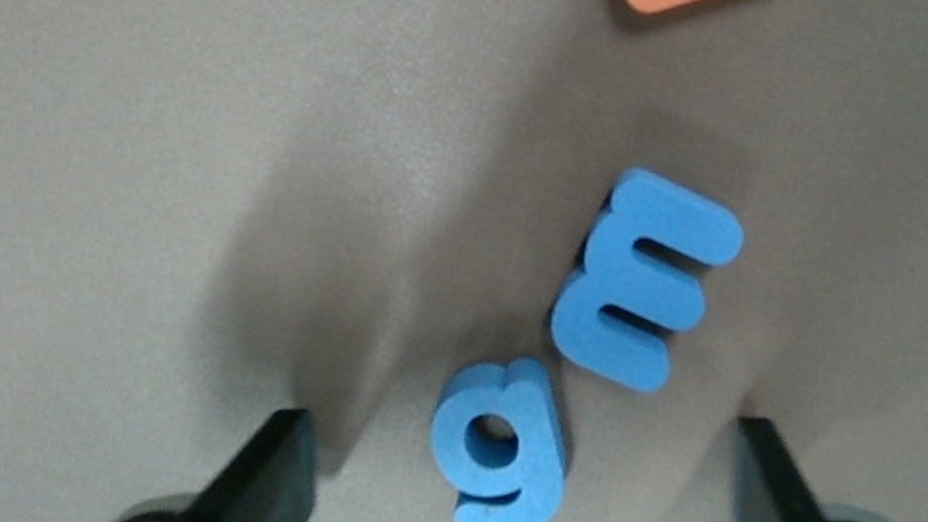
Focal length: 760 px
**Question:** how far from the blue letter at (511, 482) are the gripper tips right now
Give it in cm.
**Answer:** 2.2 cm away.

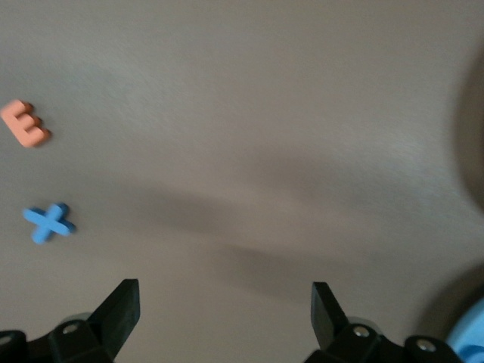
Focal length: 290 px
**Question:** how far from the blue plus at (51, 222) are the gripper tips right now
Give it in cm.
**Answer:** 16.3 cm away.

